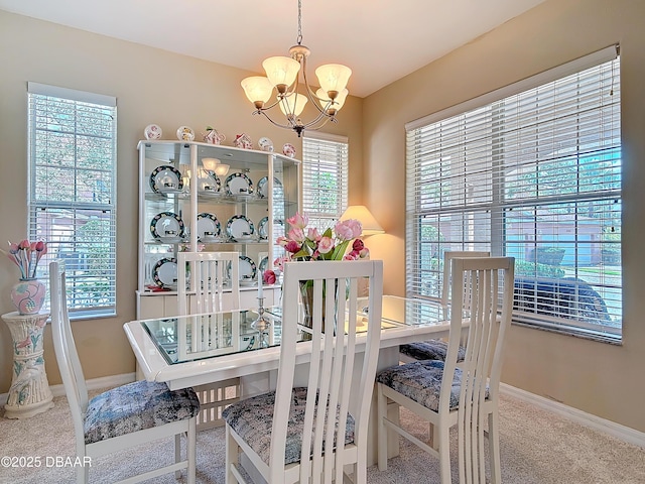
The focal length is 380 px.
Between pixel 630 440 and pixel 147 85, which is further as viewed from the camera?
pixel 147 85

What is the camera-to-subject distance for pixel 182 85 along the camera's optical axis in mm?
3434

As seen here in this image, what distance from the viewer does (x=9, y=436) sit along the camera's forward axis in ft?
7.50

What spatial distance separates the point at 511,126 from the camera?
9.73 feet

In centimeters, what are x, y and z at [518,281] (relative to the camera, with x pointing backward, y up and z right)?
(-290, -30, 149)

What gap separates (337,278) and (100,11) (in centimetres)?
287

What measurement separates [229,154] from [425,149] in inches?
73.7

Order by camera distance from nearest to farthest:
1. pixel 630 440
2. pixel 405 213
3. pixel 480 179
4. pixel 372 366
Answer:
pixel 372 366 < pixel 630 440 < pixel 480 179 < pixel 405 213

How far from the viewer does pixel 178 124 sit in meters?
3.41

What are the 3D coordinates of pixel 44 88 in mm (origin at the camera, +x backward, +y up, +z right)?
(-2889, 1162, -2100)

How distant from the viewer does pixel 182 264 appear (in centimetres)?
245

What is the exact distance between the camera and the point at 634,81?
7.43 ft

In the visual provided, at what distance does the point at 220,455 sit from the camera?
2.10 m

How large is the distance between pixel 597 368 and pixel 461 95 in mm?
2331

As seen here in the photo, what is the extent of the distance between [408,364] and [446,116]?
2352mm

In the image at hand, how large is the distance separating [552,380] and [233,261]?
236cm

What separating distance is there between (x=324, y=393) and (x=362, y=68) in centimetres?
328

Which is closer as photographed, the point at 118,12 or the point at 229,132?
the point at 118,12

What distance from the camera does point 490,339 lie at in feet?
5.69

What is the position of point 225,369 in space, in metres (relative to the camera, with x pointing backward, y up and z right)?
(-1.37, -0.46, -0.35)

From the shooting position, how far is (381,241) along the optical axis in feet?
13.9

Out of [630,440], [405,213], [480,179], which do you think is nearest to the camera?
[630,440]

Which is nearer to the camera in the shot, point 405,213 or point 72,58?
point 72,58
